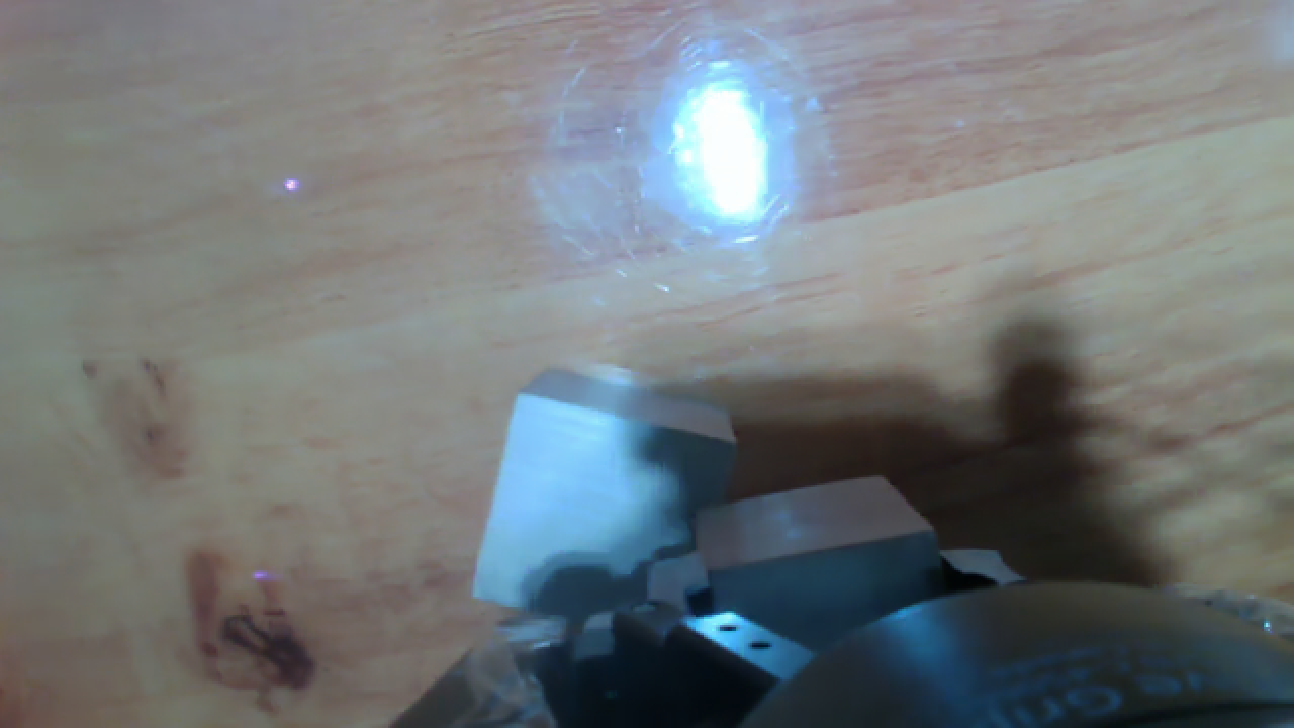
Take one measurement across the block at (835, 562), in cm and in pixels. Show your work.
True size ≈ 4.1 cm
Opposite edges: (713, 589), (934, 542)
Size in pixels = √((934 − 713)² + (589 − 542)²) = 226 px
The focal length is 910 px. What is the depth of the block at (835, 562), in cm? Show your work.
Depth = focal length × true size ÷ size in pixels = 910 × 4.1 ÷ 226 = 16.5 cm
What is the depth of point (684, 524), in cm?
24.2
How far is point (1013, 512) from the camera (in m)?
0.300
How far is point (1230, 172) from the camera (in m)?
0.286
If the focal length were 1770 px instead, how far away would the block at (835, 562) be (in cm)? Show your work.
Depth = focal length × true size ÷ size in pixels = 1770 × 4.1 ÷ 226 = 32.1 cm
